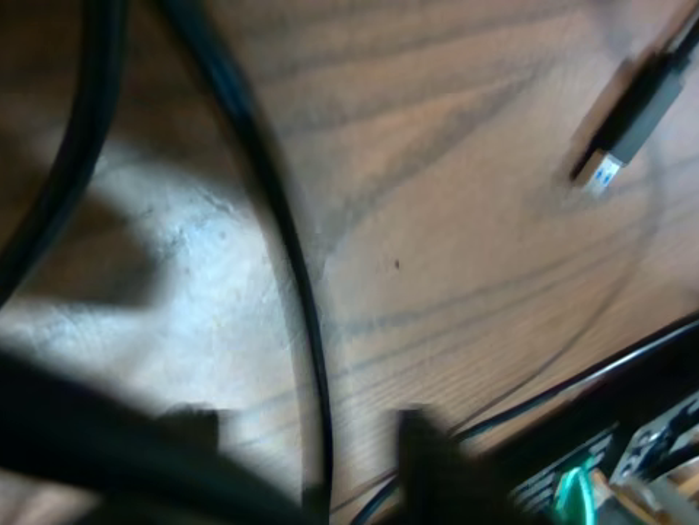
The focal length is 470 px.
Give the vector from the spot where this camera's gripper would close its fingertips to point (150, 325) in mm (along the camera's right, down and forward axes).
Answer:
(-37, -19, 12)

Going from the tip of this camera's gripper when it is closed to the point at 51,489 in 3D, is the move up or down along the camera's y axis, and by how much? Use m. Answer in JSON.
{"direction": "down", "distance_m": 0.026}

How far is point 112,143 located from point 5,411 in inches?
2.56

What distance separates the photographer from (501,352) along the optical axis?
20.1cm

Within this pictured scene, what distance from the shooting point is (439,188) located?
0.426 feet

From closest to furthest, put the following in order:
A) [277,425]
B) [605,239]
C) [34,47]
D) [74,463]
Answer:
[34,47], [74,463], [277,425], [605,239]

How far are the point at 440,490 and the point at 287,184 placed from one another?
0.068 metres

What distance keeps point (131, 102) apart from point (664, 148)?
179 mm

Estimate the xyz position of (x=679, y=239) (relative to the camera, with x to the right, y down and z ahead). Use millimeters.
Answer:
(150, -10, 228)

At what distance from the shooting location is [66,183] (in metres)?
0.081

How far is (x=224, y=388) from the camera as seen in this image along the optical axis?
0.428ft

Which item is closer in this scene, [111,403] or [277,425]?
[111,403]

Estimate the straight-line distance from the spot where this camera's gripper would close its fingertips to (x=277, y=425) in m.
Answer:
0.062

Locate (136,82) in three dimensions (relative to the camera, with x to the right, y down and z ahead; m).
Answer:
(-0.037, -0.031, 0.078)

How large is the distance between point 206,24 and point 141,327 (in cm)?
6.6

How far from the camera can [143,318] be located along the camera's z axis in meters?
0.104

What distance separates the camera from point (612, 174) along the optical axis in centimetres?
16.3

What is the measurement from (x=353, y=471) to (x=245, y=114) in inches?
6.21

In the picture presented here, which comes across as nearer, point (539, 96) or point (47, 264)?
point (47, 264)

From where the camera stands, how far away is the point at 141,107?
0.264ft

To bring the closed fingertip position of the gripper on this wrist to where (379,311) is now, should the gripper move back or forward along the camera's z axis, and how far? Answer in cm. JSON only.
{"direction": "forward", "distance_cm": 5.1}

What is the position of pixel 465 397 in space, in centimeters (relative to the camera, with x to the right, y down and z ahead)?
(4.9, 5.8, 20.8)

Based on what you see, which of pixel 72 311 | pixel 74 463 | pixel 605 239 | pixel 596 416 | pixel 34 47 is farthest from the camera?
pixel 596 416

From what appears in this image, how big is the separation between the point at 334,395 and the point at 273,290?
5.6 cm

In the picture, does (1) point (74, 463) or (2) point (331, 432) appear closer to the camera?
(1) point (74, 463)

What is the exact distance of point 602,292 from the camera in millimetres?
218

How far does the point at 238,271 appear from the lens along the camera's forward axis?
111mm
